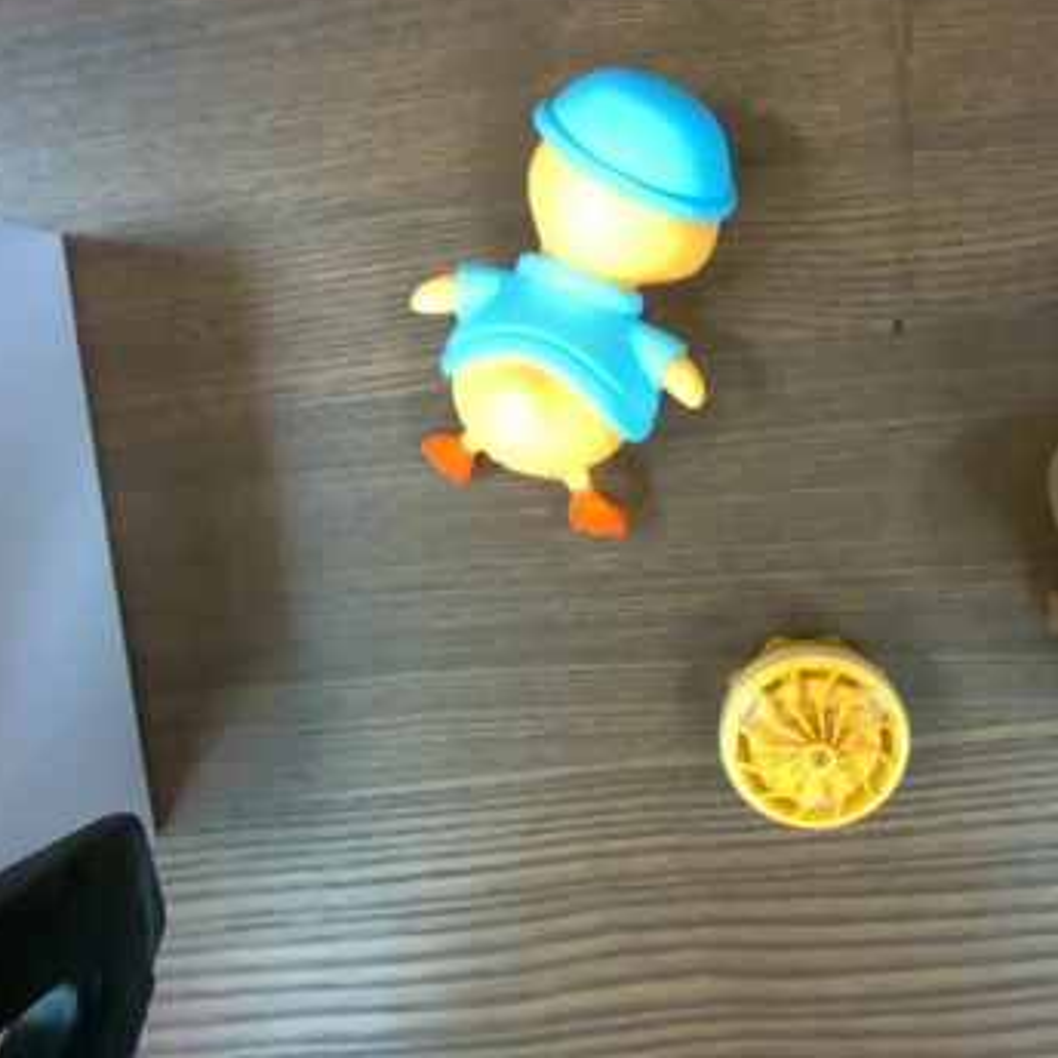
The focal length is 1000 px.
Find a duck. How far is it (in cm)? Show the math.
Location: (561, 367)
Edge pixels: (491, 459), (705, 106)
Size in pixels = √((705 - 491)² + (459 - 106)²) = 413 px
Real size ≈ 10.1 cm
Distance from the camera = focal length · real size / size in pixels = 1000 · 10.1 / 413 = 24.5 cm
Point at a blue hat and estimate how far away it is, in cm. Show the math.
Location: (628, 124)
Edge pixels: (562, 95), (729, 179)
Size in pixels = √((729 - 562)² + (179 - 95)²) = 187 px
Real size ≈ 4.5 cm
Distance from the camera = focal length · real size / size in pixels = 1000 · 4.5 / 187 = 24.1 cm
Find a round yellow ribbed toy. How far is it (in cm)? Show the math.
Location: (813, 718)
Edge pixels: (721, 733), (908, 733)
Size in pixels = 908 - 721 = 187 px
Real size ≈ 5.1 cm
Distance from the camera = focal length · real size / size in pixels = 1000 · 5.1 / 187 = 27.3 cm
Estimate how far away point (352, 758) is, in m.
0.307
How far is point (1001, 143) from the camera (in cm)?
27.4
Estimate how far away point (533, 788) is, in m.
0.304
